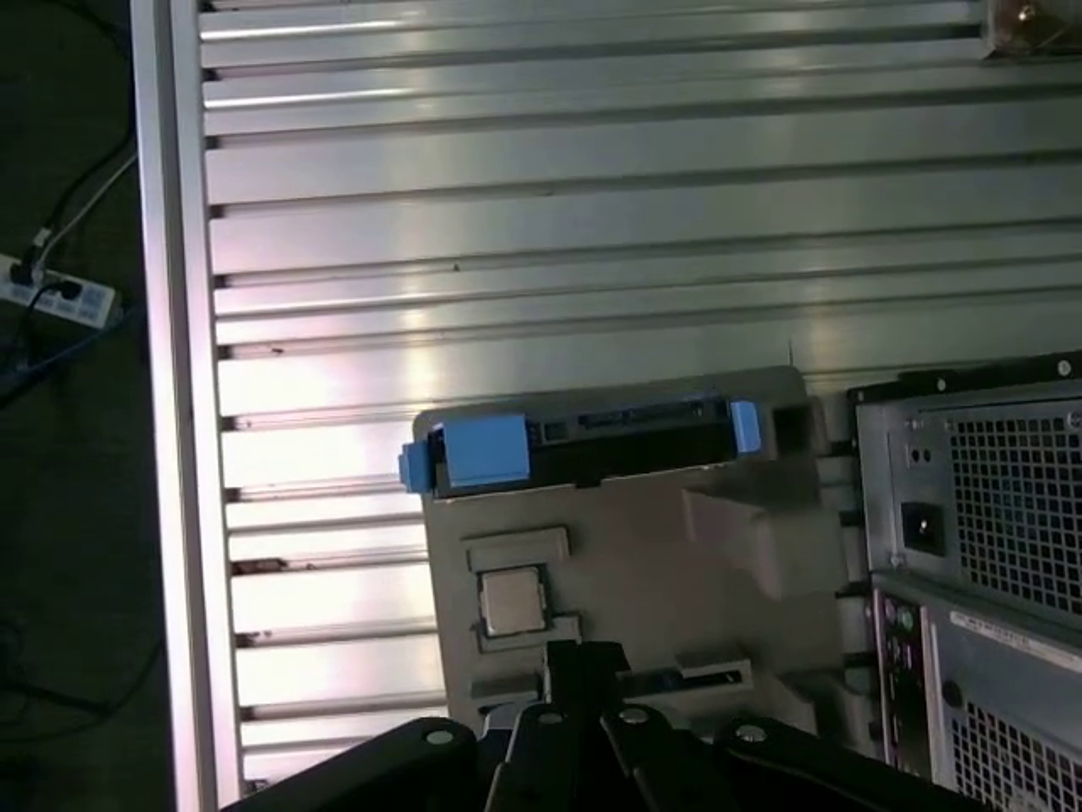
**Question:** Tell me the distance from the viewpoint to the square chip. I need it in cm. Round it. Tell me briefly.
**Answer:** Roughly 35 cm.

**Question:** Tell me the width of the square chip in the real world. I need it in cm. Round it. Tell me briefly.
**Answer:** Looks like 3 cm.

